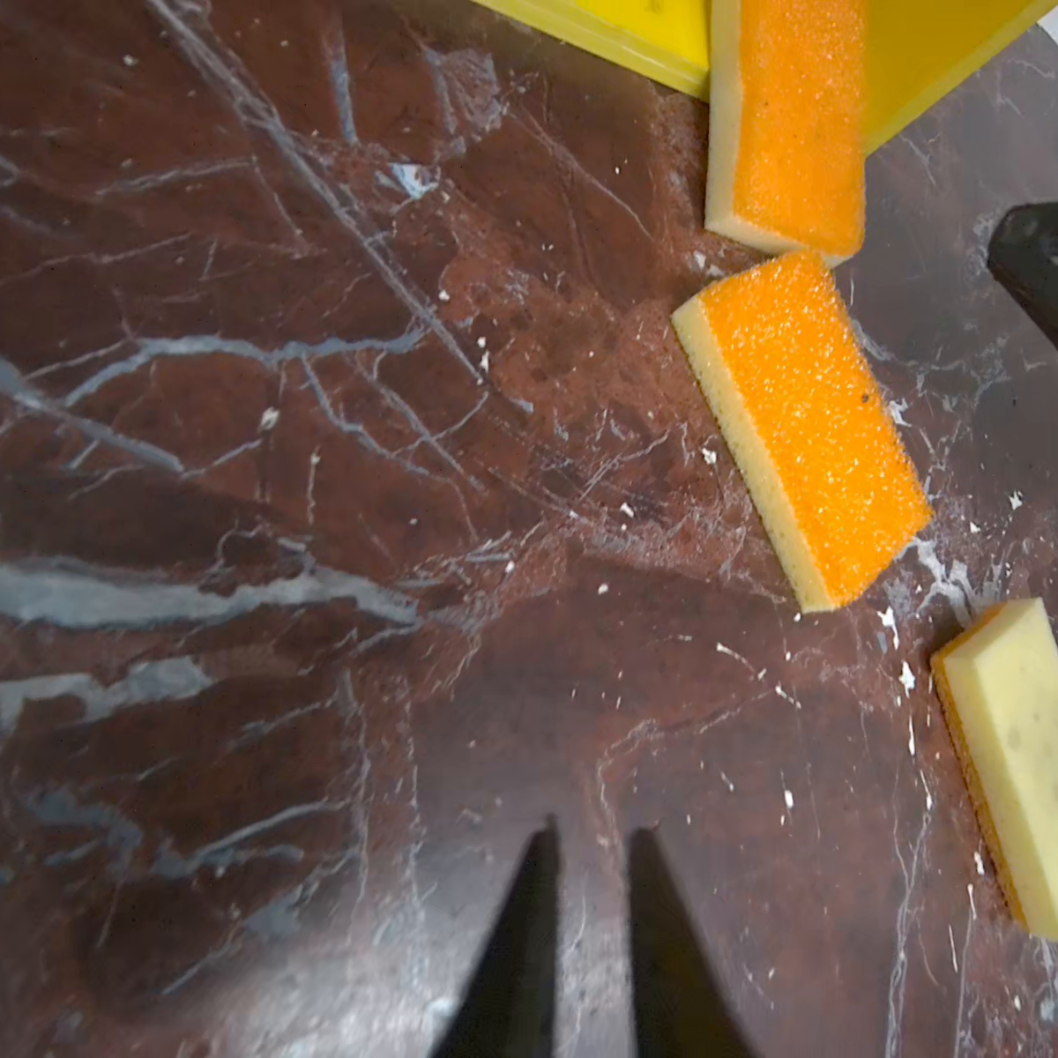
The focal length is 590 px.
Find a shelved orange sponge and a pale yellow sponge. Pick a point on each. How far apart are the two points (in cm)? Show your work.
Shelved orange sponge: pixel (763, 328), depth ~ 21.2 cm
Pale yellow sponge: pixel (1016, 729), depth ~ 24.5 cm
Gap across the image ~ 18.4 cm
Depth gap = 24.5 - 21.2 = 3.3 cm
Straight-line distance = sqrt(gap across the image**2 + depth gap**2) = sqrt(18.4**2 + 3.3**2) = 18.7 cm
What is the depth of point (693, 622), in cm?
19.6
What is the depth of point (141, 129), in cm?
13.8
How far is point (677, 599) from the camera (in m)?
0.195
